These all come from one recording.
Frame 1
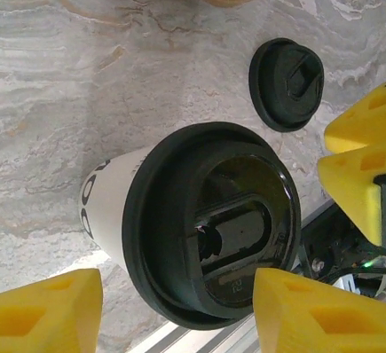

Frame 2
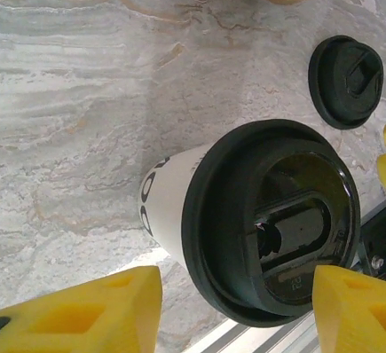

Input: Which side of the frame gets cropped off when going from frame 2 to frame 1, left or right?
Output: Left
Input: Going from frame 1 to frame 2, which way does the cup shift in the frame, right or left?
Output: Right
